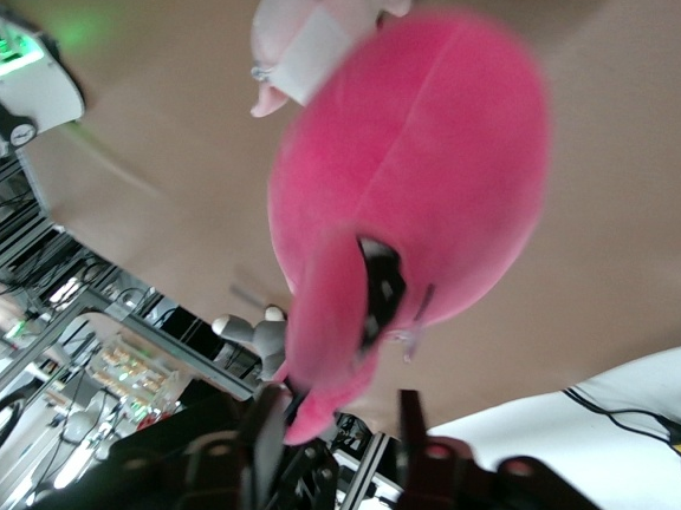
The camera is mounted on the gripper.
Euclidean distance to the toy at (407, 182) from fingertips: 10 centimetres
